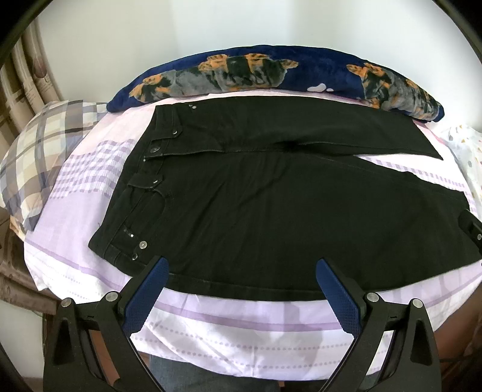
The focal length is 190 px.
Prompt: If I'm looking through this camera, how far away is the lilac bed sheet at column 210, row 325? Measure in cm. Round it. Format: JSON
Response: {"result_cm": 15}

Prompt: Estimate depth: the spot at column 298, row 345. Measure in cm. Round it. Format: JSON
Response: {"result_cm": 14}

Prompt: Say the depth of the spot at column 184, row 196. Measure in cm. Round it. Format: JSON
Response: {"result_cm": 23}

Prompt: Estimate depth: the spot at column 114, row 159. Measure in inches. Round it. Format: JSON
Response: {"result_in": 11}

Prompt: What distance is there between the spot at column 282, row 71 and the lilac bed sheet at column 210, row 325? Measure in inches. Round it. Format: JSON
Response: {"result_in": 19}

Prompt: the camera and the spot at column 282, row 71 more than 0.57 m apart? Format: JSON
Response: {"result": false}

